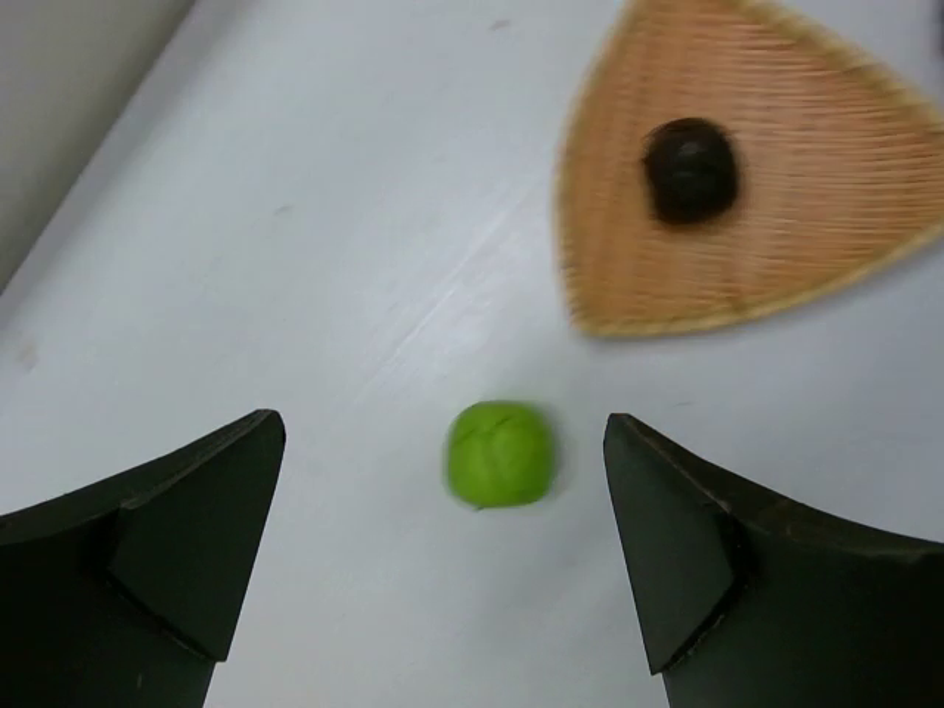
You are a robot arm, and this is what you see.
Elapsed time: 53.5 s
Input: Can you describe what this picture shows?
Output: Two dark gripper fingers reach in from the bottom corners, with a bright green, rounded object between them on a pale surface. At the upper right is a tan woven basket or tray with a dark, round object in it. The view is somewhat blurry.
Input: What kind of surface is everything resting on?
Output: A plain white or pale grey surface with a few scuffs and marks.
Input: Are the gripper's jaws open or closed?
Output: The gripper is open.
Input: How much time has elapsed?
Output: 53.5 s
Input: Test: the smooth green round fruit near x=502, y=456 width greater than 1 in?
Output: yep
